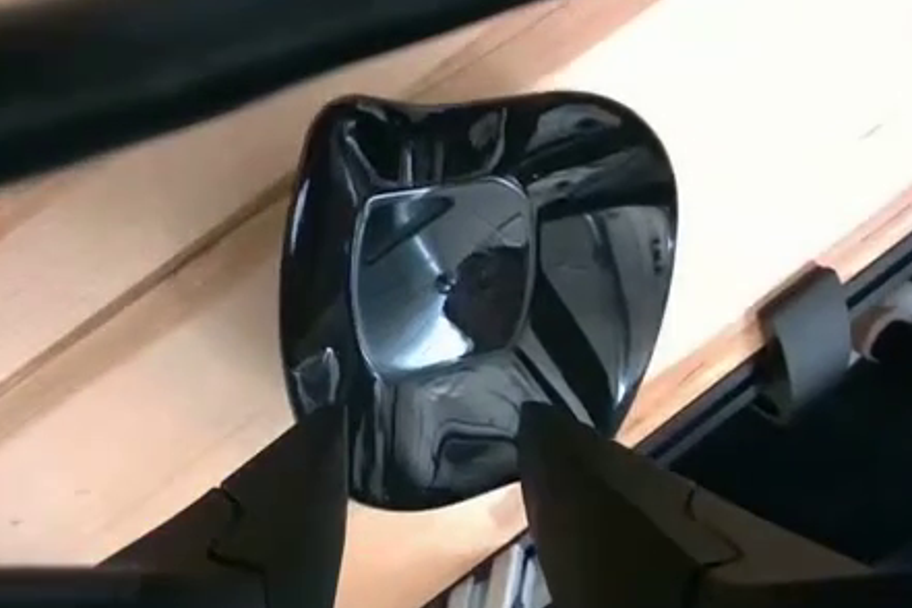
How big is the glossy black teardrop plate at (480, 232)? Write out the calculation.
Real size ≈ 7.0 cm
Edges: (478, 104), (478, 493)
Apparent size = 493 - 104 = 389 px
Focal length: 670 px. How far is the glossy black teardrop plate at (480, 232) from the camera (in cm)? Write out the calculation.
Depth = focal length * real size / apparent size = 670 * 7.0 / 389 = 12.1 cm
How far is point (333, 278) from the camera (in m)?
0.108
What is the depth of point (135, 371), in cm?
12.7
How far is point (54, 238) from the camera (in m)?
0.109
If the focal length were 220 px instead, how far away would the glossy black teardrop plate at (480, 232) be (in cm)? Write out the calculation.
Depth = focal length * real size / apparent size = 220 * 7.0 / 389 = 4.0 cm
